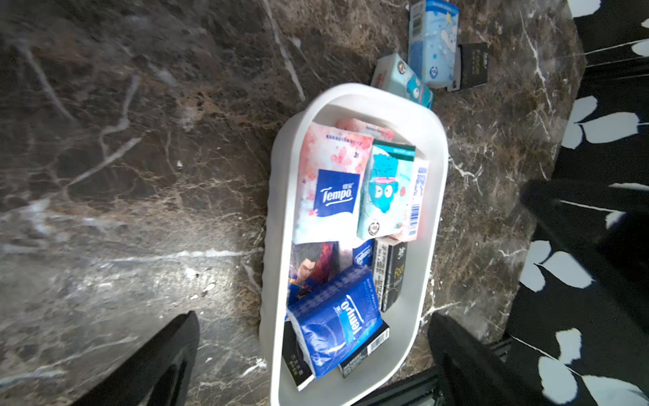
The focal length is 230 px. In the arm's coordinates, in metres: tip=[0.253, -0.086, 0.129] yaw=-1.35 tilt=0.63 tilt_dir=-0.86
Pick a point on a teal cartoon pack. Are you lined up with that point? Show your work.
Teal cartoon pack: pixel (388, 170)
Going straight down, the gripper lands at: (271, 271)
Error right in the image ≈ 0.093 m
Error up in the image ≈ 0.054 m
Image right, in the arm's axes = (cos(yaw), sin(yaw)) = (cos(-1.35), sin(-1.35)) = (0.219, -0.976)
Image up, in the arm's axes = (-sin(yaw), cos(yaw)) = (0.976, 0.219)
Move = error right · image right + error up · image up = 0.093 · (0.219, -0.976) + 0.054 · (0.976, 0.219) = (0.073, -0.079) m
Target = tip + move = (0.253, -0.086) + (0.073, -0.079) = (0.326, -0.165) m
Distance to move = √(0.073² + (-0.079)²) = 0.108 m
Lined up (within 0.02 m)? 0.108 ≥ 0.02, so no
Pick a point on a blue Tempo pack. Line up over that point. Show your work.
Blue Tempo pack: pixel (336, 316)
Going straight down, the gripper lands at: (271, 271)
Error right in the image ≈ 0.050 m
Error up in the image ≈ -0.049 m
Image right, in the arm's axes = (cos(yaw), sin(yaw)) = (cos(-1.35), sin(-1.35)) = (0.219, -0.976)
Image up, in the arm's axes = (-sin(yaw), cos(yaw)) = (0.976, 0.219)
Move = error right · image right + error up · image up = 0.050 · (0.219, -0.976) + (-0.049) · (0.976, 0.219) = (-0.037, -0.060) m
Target = tip + move = (0.253, -0.086) + (-0.037, -0.060) = (0.216, -0.146) m
Distance to move = √((-0.037)² + (-0.060)²) = 0.070 m
Lined up to begin with (within 0.02 m)? 0.070 ≥ 0.02, so no
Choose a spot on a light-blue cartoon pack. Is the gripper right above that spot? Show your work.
Light-blue cartoon pack: pixel (433, 14)
Going straight down, the gripper lands at: (271, 271)
Error right in the image ≈ 0.186 m
Error up in the image ≈ 0.190 m
Image right, in the arm's axes = (cos(yaw), sin(yaw)) = (cos(-1.35), sin(-1.35)) = (0.219, -0.976)
Image up, in the arm's axes = (-sin(yaw), cos(yaw)) = (0.976, 0.219)
Move = error right · image right + error up · image up = 0.186 · (0.219, -0.976) + 0.190 · (0.976, 0.219) = (0.226, -0.140) m
Target = tip + move = (0.253, -0.086) + (0.226, -0.140) = (0.479, -0.226) m
Distance to move = √(0.226² + (-0.140)²) = 0.266 m
Lined up (within 0.02 m)? 0.266 ≥ 0.02, so no
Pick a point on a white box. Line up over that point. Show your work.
White box: pixel (406, 123)
Going straight down, the gripper lands at: (271, 271)
Error right in the image ≈ 0.131 m
Error up in the image ≈ 0.090 m
Image right, in the arm's axes = (cos(yaw), sin(yaw)) = (cos(-1.35), sin(-1.35)) = (0.219, -0.976)
Image up, in the arm's axes = (-sin(yaw), cos(yaw)) = (0.976, 0.219)
Move = error right · image right + error up · image up = 0.131 · (0.219, -0.976) + 0.090 · (0.976, 0.219) = (0.117, -0.108) m
Target = tip + move = (0.253, -0.086) + (0.117, -0.108) = (0.370, -0.194) m
Distance to move = √(0.117² + (-0.108)²) = 0.159 m
Lined up to begin with (within 0.02 m)? 0.159 ≥ 0.02, so no
